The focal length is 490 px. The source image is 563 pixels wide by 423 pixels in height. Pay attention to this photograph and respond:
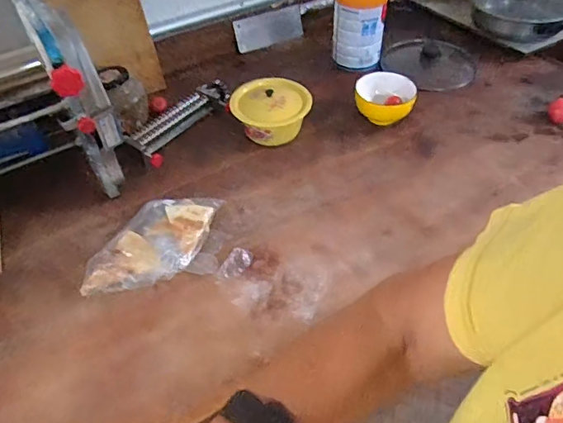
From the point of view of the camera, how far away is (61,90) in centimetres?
71.8

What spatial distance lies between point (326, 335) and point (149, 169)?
29.42 inches

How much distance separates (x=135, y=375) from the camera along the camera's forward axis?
29.33 inches

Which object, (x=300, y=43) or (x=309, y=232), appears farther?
(x=300, y=43)

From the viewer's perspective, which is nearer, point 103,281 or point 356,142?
point 103,281

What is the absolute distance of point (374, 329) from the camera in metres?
0.33

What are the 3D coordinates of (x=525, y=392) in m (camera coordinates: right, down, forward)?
(0.126, 0.093, 0.252)

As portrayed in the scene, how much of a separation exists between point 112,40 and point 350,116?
0.58m

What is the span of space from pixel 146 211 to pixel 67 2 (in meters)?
0.50

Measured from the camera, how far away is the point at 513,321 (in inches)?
10.13

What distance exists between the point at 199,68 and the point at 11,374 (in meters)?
0.83

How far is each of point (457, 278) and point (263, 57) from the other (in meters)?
1.09

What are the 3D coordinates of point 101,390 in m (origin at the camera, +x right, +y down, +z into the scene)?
(-0.271, 0.268, 0.730)

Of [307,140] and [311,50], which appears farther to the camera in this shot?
[311,50]

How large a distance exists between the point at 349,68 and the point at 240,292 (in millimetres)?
701

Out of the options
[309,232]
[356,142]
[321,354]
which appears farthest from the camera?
[356,142]

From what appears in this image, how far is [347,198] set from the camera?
3.185ft

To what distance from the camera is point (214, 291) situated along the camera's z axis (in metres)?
0.82

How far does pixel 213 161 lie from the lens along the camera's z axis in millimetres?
1049

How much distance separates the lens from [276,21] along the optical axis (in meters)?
1.32

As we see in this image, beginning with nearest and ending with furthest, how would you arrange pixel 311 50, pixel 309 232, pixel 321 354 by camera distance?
1. pixel 321 354
2. pixel 309 232
3. pixel 311 50

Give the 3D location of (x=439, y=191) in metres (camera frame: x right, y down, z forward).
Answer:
(0.310, -0.040, 0.954)

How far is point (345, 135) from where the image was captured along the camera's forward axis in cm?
109.2
